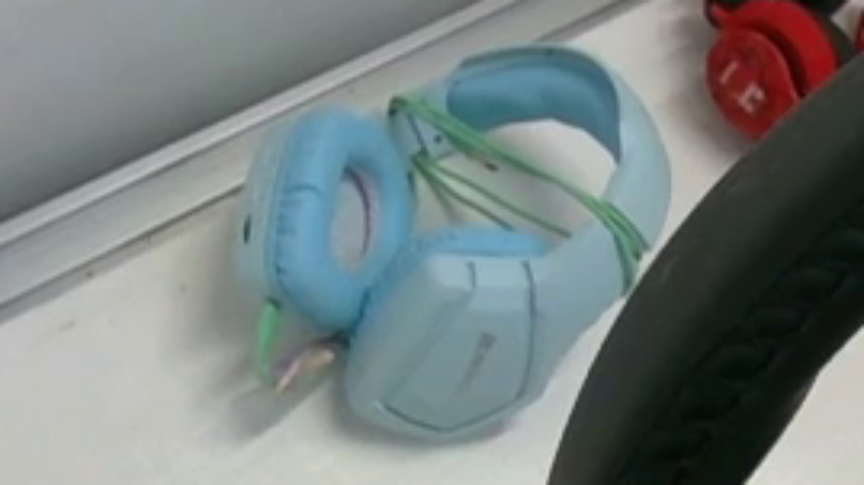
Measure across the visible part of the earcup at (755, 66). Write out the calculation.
Actual size: about 7.5 cm
Edge pixels: (715, 101), (818, 14)
Apparent size = sqrt((818 - 715)^2 + (101 - 14)^2) = 135 px
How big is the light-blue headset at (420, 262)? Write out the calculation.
Actual size: about 19.6 cm
Edge pixels: (268, 315), (666, 179)
Apparent size = sqrt((666 - 268)^2 + (315 - 179)^2) = 421 px
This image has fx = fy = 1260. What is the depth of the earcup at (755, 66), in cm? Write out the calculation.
Distance from the camera = focal length * actual size / apparent size = 1260 * 7.5 / 135 = 70.0 cm
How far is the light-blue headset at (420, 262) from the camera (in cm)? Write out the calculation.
Distance from the camera = focal length * actual size / apparent size = 1260 * 19.6 / 421 = 58.7 cm
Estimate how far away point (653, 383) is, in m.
0.101
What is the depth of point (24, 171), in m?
0.642
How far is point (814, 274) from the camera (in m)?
0.096
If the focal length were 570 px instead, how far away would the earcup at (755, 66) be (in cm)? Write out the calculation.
Distance from the camera = focal length * actual size / apparent size = 570 * 7.5 / 135 = 31.7 cm
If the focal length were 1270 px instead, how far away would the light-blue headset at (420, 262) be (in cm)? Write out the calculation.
Distance from the camera = focal length * actual size / apparent size = 1270 * 19.6 / 421 = 59.1 cm
